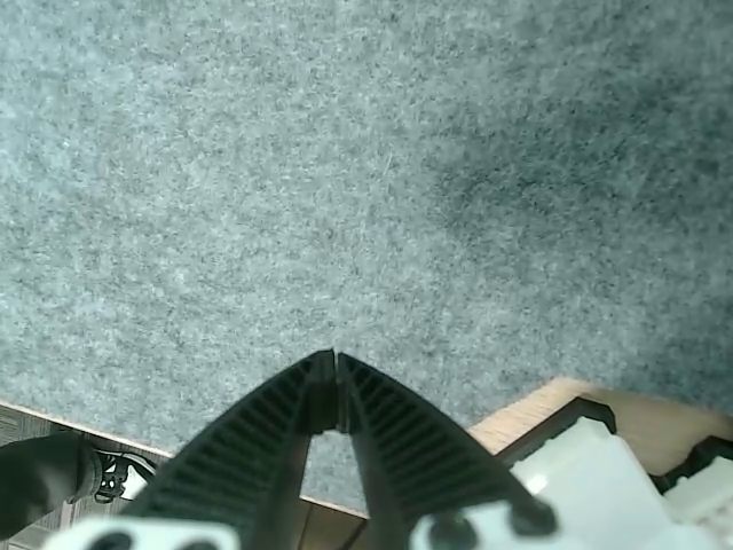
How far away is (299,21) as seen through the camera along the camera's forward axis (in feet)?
0.57

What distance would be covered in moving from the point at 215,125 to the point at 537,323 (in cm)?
13.9

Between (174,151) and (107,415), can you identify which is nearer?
(174,151)

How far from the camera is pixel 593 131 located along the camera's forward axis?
0.572 ft

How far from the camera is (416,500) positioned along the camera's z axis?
0.08m

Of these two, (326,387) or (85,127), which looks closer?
(326,387)

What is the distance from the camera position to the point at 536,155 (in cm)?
17.8

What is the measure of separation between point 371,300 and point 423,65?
0.09 m

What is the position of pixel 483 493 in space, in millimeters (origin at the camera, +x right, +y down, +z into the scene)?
(19, 35, 83)

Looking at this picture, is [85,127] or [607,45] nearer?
[607,45]

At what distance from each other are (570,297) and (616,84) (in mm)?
74

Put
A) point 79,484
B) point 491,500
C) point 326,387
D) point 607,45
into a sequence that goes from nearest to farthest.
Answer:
1. point 491,500
2. point 326,387
3. point 607,45
4. point 79,484

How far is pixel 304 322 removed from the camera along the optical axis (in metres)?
0.21

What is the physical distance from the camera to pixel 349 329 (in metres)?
0.20

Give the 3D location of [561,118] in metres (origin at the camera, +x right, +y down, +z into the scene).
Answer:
(0.066, -0.053, 0.174)

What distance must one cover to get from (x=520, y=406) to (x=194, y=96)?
0.17 m

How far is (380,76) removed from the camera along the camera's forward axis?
6.94 inches

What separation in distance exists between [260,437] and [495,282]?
0.12 metres

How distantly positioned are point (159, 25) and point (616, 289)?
7.32 inches

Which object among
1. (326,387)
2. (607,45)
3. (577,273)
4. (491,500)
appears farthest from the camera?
(577,273)

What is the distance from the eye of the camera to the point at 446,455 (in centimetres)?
9.2

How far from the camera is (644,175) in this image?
17.7 centimetres

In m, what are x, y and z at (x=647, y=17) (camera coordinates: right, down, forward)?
(0.089, -0.081, 0.163)
